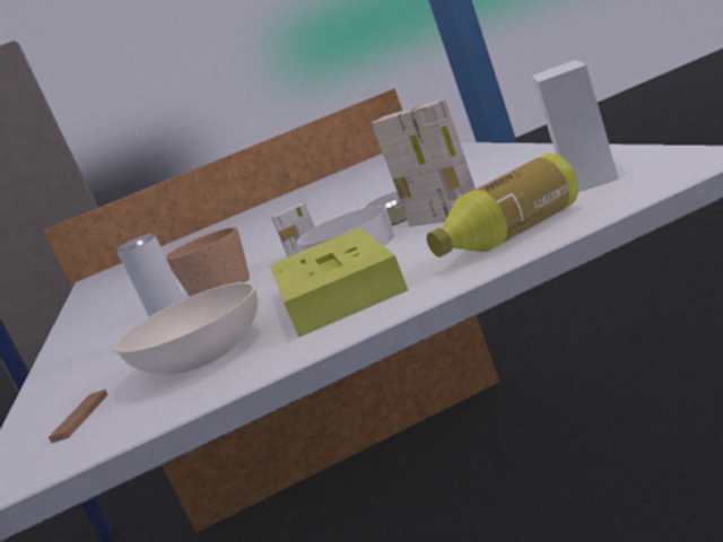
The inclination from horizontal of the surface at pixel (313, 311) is 90 deg.
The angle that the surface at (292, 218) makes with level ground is 90 deg.
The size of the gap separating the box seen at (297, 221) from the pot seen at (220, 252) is 55 mm.
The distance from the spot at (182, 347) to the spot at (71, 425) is 142 mm.
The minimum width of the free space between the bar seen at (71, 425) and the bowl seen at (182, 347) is 44 mm.
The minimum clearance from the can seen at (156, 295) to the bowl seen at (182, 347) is 59 mm.
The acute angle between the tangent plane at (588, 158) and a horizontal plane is 90 deg.
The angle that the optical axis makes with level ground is 15 deg.
